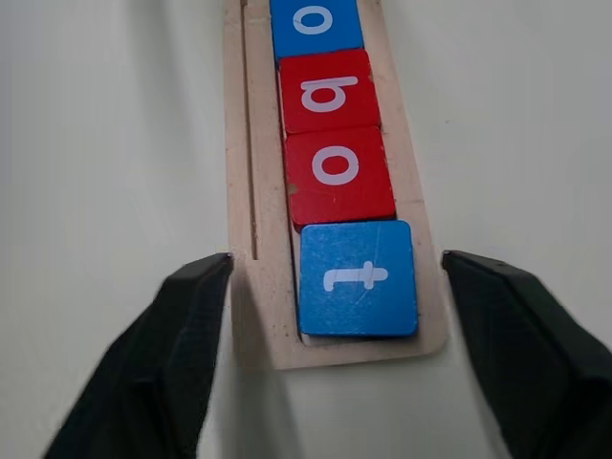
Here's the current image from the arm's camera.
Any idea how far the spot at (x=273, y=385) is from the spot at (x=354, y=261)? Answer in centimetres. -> 4.3
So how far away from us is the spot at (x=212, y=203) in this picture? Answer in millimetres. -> 129
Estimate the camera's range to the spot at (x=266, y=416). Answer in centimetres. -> 10.8
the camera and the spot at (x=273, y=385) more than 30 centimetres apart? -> No.
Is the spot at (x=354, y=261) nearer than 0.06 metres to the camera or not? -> No.
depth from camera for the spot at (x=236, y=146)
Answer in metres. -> 0.133
